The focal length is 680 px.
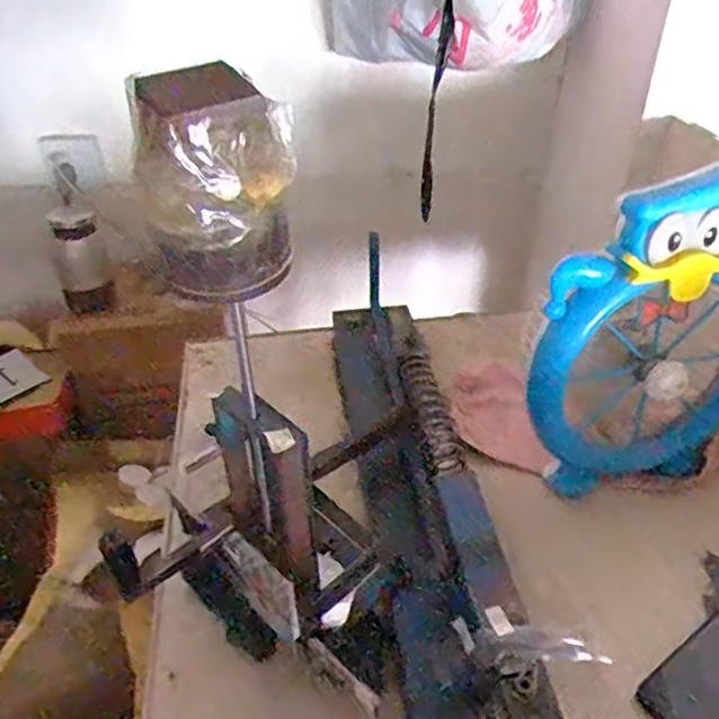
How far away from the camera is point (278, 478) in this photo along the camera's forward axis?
1.414 feet

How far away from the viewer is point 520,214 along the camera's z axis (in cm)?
118.8

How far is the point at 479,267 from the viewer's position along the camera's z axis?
4.087 feet

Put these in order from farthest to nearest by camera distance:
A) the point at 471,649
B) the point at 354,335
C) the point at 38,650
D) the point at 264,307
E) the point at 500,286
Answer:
1. the point at 500,286
2. the point at 264,307
3. the point at 354,335
4. the point at 38,650
5. the point at 471,649

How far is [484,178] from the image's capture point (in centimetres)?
111.9

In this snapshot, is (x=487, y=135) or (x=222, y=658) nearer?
(x=222, y=658)

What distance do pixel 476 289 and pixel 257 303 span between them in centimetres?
41.5

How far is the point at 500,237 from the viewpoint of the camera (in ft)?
3.971

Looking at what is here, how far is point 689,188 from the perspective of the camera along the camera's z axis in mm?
538

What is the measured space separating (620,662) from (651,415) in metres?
0.233

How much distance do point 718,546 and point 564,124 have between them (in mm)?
708

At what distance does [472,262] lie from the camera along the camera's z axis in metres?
1.229

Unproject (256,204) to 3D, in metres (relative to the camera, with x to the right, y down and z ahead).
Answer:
(-0.041, -0.062, 0.270)

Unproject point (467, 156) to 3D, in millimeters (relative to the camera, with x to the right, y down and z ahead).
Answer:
(169, -319, 1064)

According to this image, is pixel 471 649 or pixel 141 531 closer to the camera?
pixel 471 649

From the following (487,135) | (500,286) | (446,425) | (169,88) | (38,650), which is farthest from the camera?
(500,286)

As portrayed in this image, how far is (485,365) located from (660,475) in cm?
22.9

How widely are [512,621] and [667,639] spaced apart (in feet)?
0.805

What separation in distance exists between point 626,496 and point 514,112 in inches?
24.78

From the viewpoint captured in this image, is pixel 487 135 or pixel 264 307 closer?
pixel 487 135

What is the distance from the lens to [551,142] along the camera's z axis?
1.103 metres

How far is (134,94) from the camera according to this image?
26.3cm

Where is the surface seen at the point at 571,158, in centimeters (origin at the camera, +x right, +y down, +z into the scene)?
(34.8, -33.0, 111.1)
